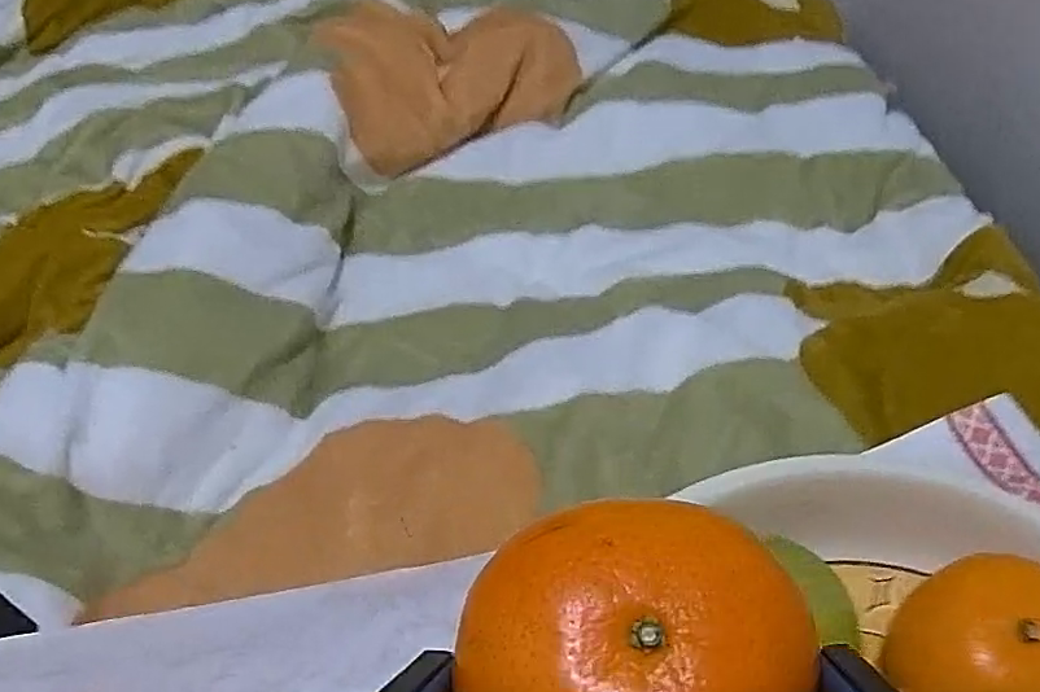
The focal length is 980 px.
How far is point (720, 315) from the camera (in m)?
0.547
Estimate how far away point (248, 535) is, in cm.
44.5
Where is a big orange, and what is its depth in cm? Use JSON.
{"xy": [638, 644], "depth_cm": 13.1}
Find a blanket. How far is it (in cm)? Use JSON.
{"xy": [126, 275], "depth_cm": 50.2}
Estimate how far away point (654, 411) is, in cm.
49.7
